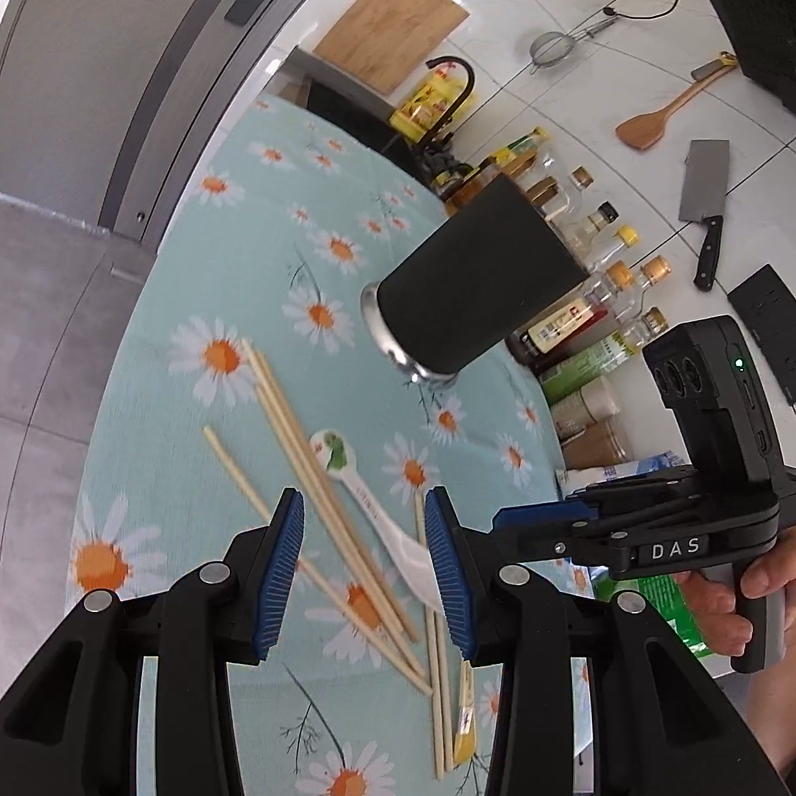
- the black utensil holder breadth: 0.100 meters
